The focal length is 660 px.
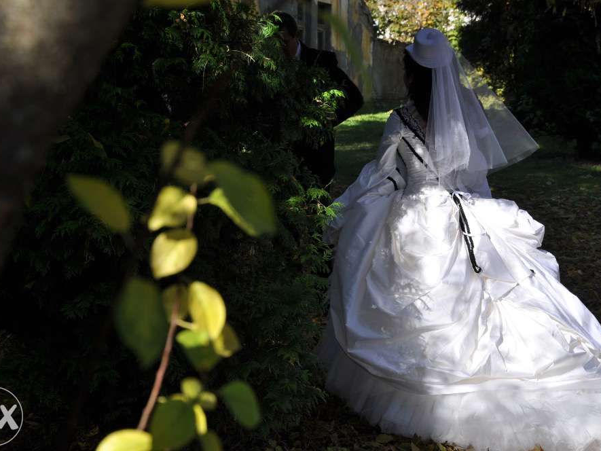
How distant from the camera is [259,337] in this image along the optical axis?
9.14ft

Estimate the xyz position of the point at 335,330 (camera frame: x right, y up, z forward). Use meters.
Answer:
(0.21, -0.61, 3.86)

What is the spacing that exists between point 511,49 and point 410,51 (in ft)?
26.9

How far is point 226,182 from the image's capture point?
2.28 feet

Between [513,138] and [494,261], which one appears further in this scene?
[513,138]

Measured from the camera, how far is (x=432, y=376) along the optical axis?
3.39 m

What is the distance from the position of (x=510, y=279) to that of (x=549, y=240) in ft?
11.5

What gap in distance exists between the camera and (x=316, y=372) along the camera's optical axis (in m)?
3.23

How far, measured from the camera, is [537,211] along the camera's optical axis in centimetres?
792

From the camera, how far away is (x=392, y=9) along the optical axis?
20557 millimetres

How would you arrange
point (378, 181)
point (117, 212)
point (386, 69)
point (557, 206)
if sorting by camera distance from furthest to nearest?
1. point (386, 69)
2. point (557, 206)
3. point (378, 181)
4. point (117, 212)

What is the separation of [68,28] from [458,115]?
367 cm

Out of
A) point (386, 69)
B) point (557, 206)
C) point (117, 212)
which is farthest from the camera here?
point (386, 69)

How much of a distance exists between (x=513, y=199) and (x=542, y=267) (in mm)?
4775

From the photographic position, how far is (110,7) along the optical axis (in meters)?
0.59

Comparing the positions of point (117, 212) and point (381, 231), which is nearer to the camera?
point (117, 212)

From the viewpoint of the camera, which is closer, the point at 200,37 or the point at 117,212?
the point at 117,212

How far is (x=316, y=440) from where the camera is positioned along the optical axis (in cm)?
328

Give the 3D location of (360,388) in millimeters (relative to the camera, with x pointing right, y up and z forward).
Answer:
(328, -888, 3605)

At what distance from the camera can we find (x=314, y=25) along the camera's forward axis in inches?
563

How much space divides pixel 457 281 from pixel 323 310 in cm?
88

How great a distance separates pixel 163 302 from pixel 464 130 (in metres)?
3.48

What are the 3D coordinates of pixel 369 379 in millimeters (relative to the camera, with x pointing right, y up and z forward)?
(374, -831, 3583)
